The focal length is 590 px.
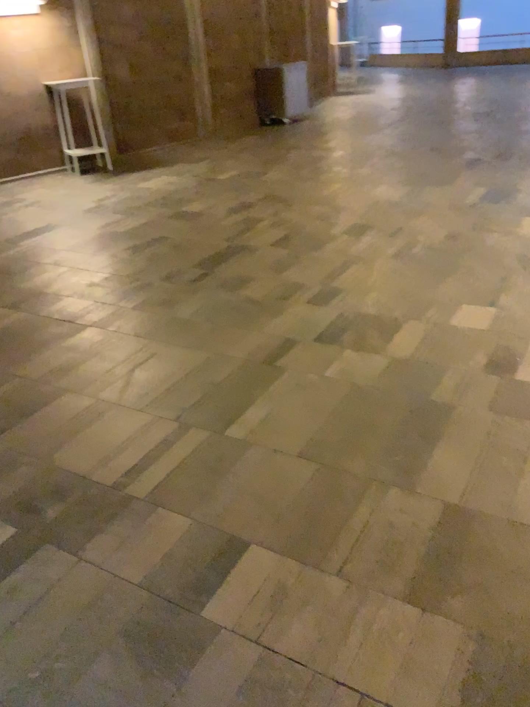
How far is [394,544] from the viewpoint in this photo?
1.87 metres

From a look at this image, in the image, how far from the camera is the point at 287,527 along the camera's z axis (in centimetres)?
198

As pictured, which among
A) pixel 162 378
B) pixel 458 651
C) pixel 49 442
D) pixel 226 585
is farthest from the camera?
pixel 162 378

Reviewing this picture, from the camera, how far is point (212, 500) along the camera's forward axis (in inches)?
83.5

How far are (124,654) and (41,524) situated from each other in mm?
661

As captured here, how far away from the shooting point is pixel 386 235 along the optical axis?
451cm

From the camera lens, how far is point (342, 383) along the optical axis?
9.09 ft

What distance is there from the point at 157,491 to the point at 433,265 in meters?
2.58

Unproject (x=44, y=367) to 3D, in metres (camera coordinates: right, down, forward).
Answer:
(-1.17, 0.11, 3.14)

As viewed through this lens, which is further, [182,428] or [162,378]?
[162,378]

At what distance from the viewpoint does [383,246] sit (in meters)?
4.34

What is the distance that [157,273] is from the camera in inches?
169

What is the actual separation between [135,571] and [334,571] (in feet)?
2.04

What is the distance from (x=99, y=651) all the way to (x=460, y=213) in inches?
165

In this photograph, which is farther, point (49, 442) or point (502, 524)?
point (49, 442)

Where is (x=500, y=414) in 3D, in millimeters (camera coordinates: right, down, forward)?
(989, 287, 2467)

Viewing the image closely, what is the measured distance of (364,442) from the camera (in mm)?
2357

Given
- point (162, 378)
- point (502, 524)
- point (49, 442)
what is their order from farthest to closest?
point (162, 378) > point (49, 442) > point (502, 524)

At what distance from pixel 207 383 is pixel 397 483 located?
3.60 feet

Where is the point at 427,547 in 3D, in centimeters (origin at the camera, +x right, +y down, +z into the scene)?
(52, 63, 185)

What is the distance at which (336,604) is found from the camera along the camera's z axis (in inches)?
66.5

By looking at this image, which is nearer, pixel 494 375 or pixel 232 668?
pixel 232 668

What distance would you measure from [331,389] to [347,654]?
1.35 m
